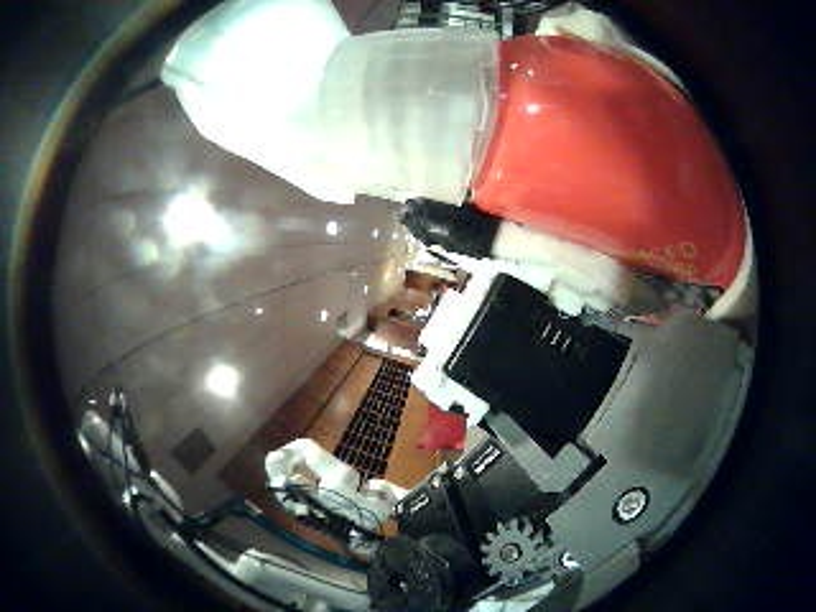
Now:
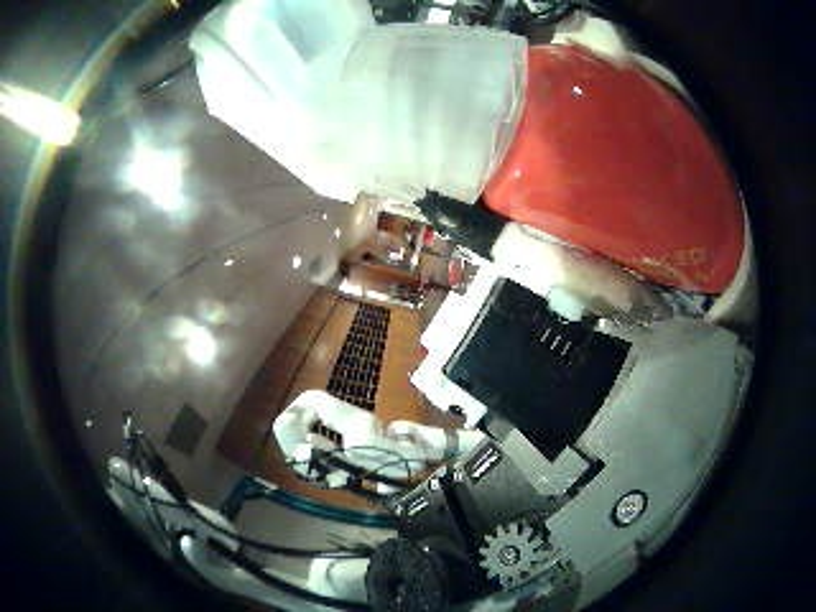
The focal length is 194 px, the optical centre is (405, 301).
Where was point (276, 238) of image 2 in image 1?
[306, 292]
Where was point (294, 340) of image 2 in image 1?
[314, 389]
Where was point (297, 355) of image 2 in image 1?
[315, 405]
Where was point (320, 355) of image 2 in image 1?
[338, 407]
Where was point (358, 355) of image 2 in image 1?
[376, 411]
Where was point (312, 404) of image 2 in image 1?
[301, 448]
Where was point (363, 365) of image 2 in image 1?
[381, 422]
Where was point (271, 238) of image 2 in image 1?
[301, 292]
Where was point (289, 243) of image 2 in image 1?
[317, 296]
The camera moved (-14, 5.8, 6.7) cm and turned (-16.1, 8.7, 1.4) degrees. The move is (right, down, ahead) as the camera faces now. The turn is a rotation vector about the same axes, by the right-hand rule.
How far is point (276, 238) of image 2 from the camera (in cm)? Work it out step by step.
In image 1: (306, 292)
Lens distortion: too large to triangulate
Estimated depth ~ 252.2 cm
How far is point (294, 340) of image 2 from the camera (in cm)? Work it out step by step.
In image 1: (314, 389)
Lens distortion: too large to triangulate
Estimated depth ~ 350.4 cm
